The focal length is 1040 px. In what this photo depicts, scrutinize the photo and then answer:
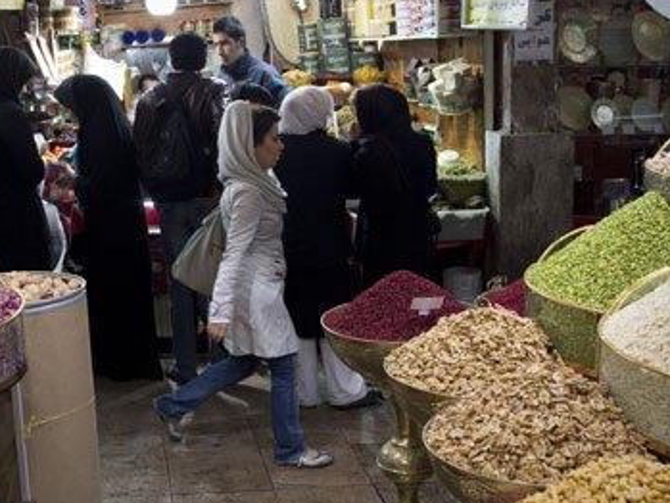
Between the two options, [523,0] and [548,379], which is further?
[523,0]

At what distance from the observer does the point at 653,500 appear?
2139 mm

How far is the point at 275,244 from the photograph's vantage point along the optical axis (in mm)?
4885

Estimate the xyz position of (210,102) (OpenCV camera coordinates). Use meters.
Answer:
(-0.71, -0.85, 5.87)

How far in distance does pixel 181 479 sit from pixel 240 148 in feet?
5.24

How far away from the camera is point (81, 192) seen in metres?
5.96

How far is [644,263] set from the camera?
2.95 meters

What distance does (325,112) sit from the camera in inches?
213

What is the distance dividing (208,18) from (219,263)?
10.1 metres

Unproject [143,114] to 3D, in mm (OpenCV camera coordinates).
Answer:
(-1087, -778, 5820)

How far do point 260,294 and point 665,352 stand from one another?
2.64 metres

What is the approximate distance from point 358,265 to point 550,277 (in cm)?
317

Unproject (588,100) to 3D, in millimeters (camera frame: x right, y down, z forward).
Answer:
(1641, -981, 6945)

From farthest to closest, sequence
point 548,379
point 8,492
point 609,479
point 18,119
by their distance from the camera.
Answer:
1. point 18,119
2. point 8,492
3. point 548,379
4. point 609,479

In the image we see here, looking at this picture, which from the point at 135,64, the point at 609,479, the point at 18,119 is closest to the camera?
the point at 609,479

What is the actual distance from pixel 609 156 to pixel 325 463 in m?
3.19

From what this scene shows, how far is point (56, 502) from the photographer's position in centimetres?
371

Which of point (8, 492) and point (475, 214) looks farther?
point (475, 214)

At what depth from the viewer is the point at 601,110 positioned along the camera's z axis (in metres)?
6.84

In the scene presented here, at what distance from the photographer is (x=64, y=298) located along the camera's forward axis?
11.7 ft

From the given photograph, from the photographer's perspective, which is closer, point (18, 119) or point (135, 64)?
point (18, 119)

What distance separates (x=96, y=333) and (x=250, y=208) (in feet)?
6.51

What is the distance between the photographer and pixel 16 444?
3.35 meters
